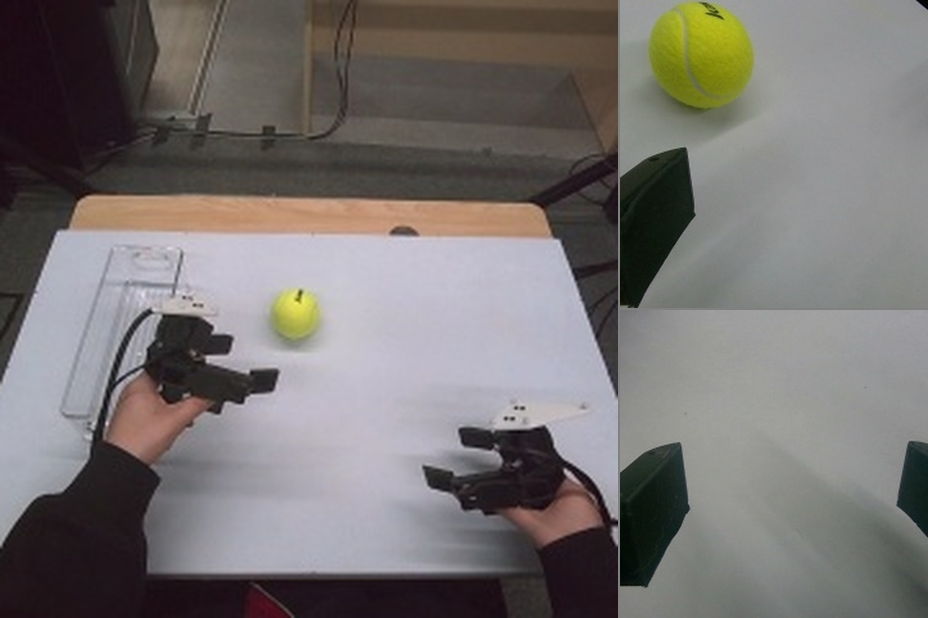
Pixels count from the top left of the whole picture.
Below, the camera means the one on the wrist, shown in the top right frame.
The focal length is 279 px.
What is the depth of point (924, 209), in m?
0.23
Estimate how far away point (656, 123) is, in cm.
18.6
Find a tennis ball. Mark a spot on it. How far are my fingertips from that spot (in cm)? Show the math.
Where the fingertips would meet: pixel (822, 169), depth ≈ 11.2 cm
Tennis ball: pixel (701, 54), depth ≈ 15.8 cm
Ahead = object depth − fingertip depth = 15.8 − 11.2 = 4.6 cm
Right of the fingertips ≈ -6.4 cm
Down from the fingertips ≈ -6.3 cm
Straight-line distance = √(ahead² + right² + down²) = √(4.6² + (-6.4)² + (-6.3)²) = 10.1 cm
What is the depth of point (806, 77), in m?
0.26
